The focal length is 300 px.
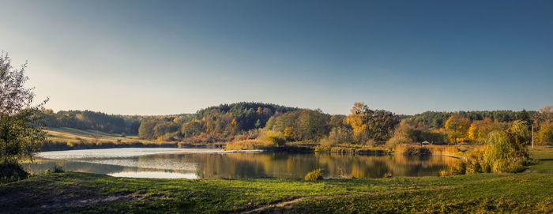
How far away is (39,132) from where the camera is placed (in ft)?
57.0

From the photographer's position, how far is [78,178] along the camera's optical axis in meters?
16.4

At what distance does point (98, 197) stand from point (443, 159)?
4681cm

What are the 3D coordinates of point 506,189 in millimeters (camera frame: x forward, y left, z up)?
(11961, -9239, -3328)

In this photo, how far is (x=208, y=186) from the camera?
48.5 ft

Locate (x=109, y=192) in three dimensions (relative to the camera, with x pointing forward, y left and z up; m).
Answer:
(12.84, 7.19, -3.67)

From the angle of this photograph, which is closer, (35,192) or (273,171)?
(35,192)

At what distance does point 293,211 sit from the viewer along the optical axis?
9648 millimetres

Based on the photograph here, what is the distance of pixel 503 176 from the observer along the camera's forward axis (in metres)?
17.5

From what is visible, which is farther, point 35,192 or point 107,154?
point 107,154

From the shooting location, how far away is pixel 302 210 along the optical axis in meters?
9.68

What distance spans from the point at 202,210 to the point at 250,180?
8.51 metres

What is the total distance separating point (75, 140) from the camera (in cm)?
7675

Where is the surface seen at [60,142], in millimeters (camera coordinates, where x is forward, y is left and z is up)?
(68312, 49506, -8145)

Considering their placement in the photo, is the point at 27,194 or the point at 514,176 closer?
the point at 27,194

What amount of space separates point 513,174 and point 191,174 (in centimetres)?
2554

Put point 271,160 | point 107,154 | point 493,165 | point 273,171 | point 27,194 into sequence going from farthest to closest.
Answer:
1. point 107,154
2. point 271,160
3. point 273,171
4. point 493,165
5. point 27,194

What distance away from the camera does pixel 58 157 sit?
45375mm

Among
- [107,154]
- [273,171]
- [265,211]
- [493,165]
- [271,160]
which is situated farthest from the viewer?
[107,154]

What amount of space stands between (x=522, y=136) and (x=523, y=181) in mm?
21366

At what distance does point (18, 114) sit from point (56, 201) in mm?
8027

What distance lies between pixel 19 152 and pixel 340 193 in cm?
1727

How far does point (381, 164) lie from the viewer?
39438mm
